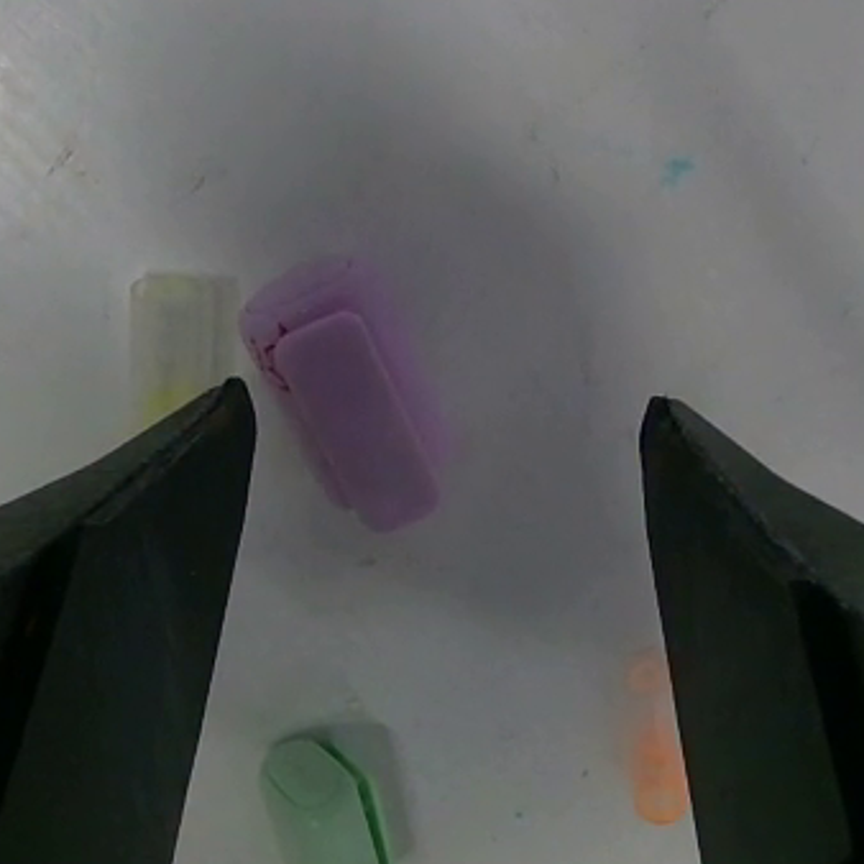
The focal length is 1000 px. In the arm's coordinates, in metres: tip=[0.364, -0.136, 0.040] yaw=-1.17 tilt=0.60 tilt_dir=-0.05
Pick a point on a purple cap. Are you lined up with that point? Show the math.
Purple cap: pixel (343, 387)
Going straight down, the gripper lands at: (406, 340)
Offset right in the image ≈ -0.013 m
Offset up in the image ≈ -0.001 m
Image right, in the arm's axes = (cos(yaw), sin(yaw)) = (cos(-1.17), sin(-1.17)) = (0.390, -0.921)
Image up, in the arm's axes = (-sin(yaw), cos(yaw)) = (0.921, 0.390)
Move = offset right × image right + offset up × image up = -0.013 × (0.390, -0.921) + (-0.001) × (0.921, 0.390) = (-0.006, 0.012) m
Target = tip + move = (0.364, -0.136) + (-0.006, 0.012) = (0.358, -0.124) m
Distance to move = √((-0.006)² + 0.012²) = 0.013 m
Lined up (within 0.02 m)? 0.013 < 0.02, so yes
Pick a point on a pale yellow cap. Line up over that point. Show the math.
Pale yellow cap: pixel (180, 341)
Going straight down, the gripper lands at: (406, 340)
Offset right in the image ≈ -0.039 m
Offset up in the image ≈ 0.003 m
Image right, in the arm's axes = (cos(yaw), sin(yaw)) = (cos(-1.17), sin(-1.17)) = (0.390, -0.921)
Image up, in the arm's axes = (-sin(yaw), cos(yaw)) = (0.921, 0.390)
Move = offset right × image right + offset up × image up = -0.039 × (0.390, -0.921) + 0.003 × (0.921, 0.390) = (-0.012, 0.037) m
Target = tip + move = (0.364, -0.136) + (-0.012, 0.037) = (0.352, -0.099) m
Distance to move = √((-0.012)² + 0.037²) = 0.039 m
Lined up before moving (within 0.02 m)? 0.039 ≥ 0.02, so no
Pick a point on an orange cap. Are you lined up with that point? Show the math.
Orange cap: pixel (653, 745)
Going straight down, the gripper lands at: (406, 340)
Offset right in the image ≈ 0.054 m
Offset up in the image ≈ -0.104 m
Image right, in the arm's axes = (cos(yaw), sin(yaw)) = (cos(-1.17), sin(-1.17)) = (0.390, -0.921)
Image up, in the arm's axes = (-sin(yaw), cos(yaw)) = (0.921, 0.390)
Move = offset right × image right + offset up × image up = 0.054 × (0.390, -0.921) + (-0.104) × (0.921, 0.390) = (-0.075, -0.090) m
Target = tip + move = (0.364, -0.136) + (-0.075, -0.090) = (0.289, -0.226) m
Distance to move = √((-0.075)² + (-0.090)²) = 0.117 m
Lined up (within 0.02 m)? 0.117 ≥ 0.02, so no
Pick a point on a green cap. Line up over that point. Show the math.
Green cap: pixel (333, 816)
Going straight down, the gripper lands at: (406, 340)
Offset right in the image ≈ -0.019 m
Offset up in the image ≈ -0.090 m
Image right, in the arm's axes = (cos(yaw), sin(yaw)) = (cos(-1.17), sin(-1.17)) = (0.390, -0.921)
Image up, in the arm's axes = (-sin(yaw), cos(yaw)) = (0.921, 0.390)
Move = offset right × image right + offset up × image up = -0.019 × (0.390, -0.921) + (-0.090) × (0.921, 0.390) = (-0.090, -0.018) m
Target = tip + move = (0.364, -0.136) + (-0.090, -0.018) = (0.274, -0.154) m
Distance to move = √((-0.090)² + (-0.018)²) = 0.092 m
Lined up before moving (within 0.02 m)? 0.092 ≥ 0.02, so no
